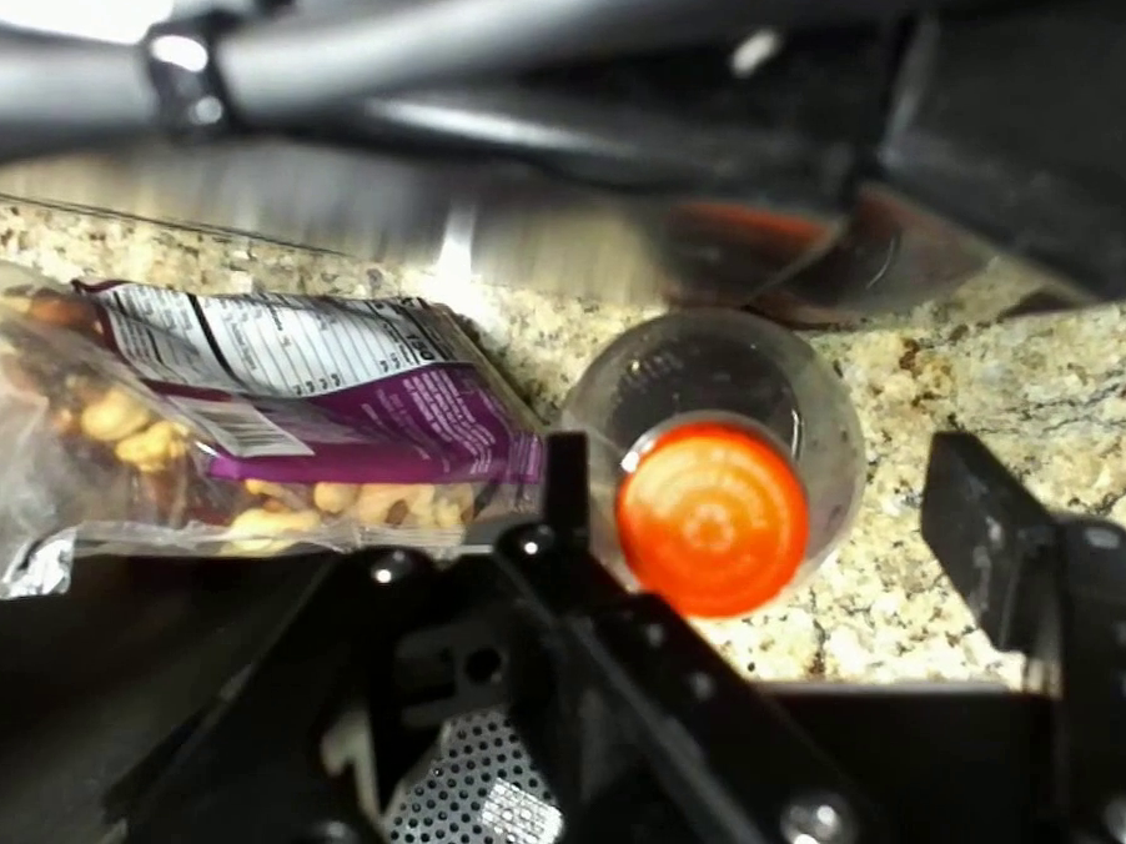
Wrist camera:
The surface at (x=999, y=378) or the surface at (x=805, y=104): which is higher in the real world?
It's the surface at (x=805, y=104).
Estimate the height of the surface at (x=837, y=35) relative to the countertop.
It's 292 mm up.
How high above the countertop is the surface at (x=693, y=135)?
Its height is 291 mm.
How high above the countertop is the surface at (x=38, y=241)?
It's 0 mm up.
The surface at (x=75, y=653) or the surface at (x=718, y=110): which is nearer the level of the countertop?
The surface at (x=75, y=653) is lower.
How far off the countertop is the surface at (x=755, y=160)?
Its height is 291 mm.
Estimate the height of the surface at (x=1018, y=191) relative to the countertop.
Its height is 291 mm.
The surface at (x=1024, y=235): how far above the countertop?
Its height is 290 mm.
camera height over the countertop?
It's 361 mm up.
